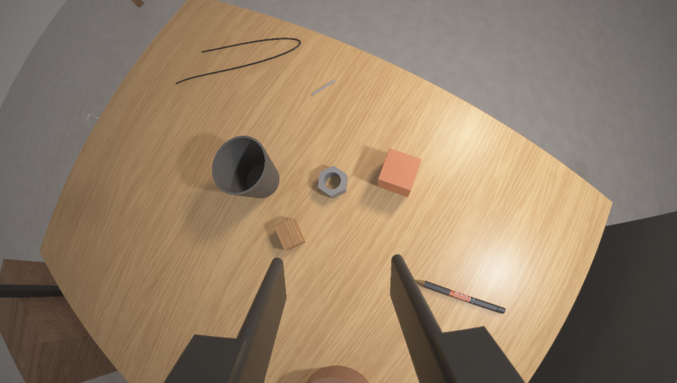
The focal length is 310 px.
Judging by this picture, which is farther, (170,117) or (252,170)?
(170,117)

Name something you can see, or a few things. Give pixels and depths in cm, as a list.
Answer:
- cube (398,172): 39.7 cm
- nut (328,175): 44.4 cm
- cup (244,168): 45.7 cm
- block (289,234): 42.2 cm
- pencil (461,296): 38.7 cm

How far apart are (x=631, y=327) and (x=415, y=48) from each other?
1.437 metres

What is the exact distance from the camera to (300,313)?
0.421m

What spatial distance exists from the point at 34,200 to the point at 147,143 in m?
2.322

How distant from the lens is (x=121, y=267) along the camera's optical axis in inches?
18.74

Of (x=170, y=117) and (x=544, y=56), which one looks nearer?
(x=170, y=117)

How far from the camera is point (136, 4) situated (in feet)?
5.822

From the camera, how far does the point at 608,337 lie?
31.0 cm

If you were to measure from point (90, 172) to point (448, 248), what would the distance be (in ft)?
2.404

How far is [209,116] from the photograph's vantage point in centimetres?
50.9

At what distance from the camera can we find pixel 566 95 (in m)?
1.231

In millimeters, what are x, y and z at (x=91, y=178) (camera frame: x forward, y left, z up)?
(530, 550, 29)

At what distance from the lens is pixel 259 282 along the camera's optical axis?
0.438 meters

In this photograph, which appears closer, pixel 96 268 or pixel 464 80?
pixel 96 268

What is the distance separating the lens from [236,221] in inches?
18.18

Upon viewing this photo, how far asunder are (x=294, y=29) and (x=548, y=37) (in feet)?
5.245

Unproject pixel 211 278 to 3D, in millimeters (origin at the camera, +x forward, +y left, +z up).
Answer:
(449, 201, -138)
